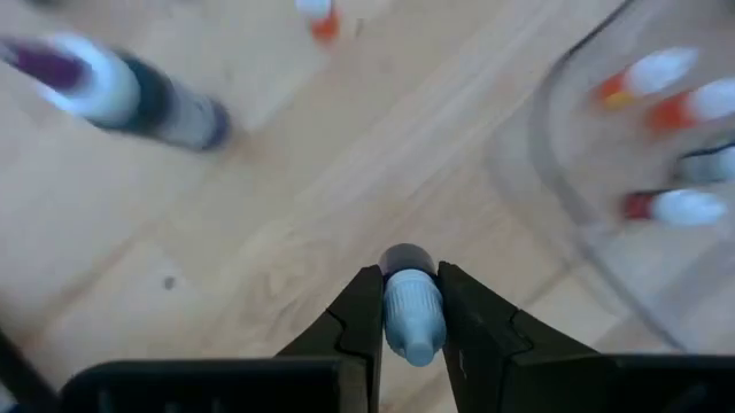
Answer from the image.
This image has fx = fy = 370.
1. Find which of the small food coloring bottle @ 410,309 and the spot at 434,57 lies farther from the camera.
the spot at 434,57
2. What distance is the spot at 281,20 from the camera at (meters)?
about 0.238 meters
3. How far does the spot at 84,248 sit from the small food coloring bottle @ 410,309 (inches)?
about 10.4 inches
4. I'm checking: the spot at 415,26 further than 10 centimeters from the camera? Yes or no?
yes
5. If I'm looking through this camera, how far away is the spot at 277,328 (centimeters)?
about 25.0 centimeters
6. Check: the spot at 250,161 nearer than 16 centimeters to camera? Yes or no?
no
